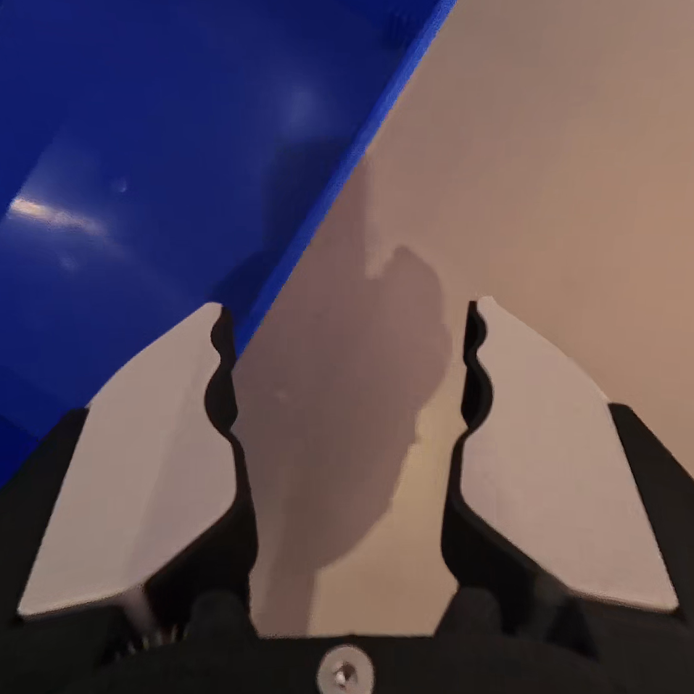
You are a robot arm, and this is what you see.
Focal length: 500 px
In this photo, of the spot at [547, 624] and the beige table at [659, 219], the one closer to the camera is the spot at [547, 624].
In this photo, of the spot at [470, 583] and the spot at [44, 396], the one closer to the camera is the spot at [470, 583].
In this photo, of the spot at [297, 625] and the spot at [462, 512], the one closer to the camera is the spot at [462, 512].
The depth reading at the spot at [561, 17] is 24 cm.
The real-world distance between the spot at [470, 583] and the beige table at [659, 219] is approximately 25 cm.
